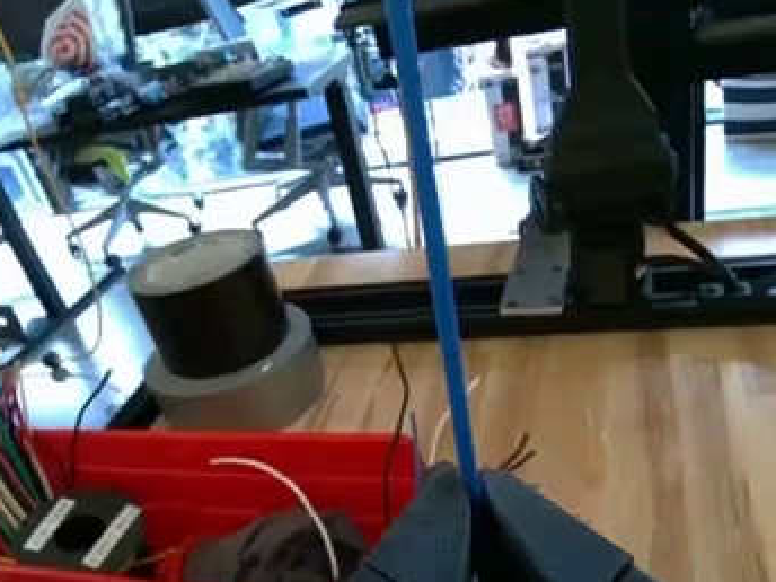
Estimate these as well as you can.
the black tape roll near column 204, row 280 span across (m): 0.08
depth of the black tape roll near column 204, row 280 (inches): 17
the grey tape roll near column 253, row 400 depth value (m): 0.45
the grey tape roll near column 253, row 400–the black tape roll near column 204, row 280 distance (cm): 8
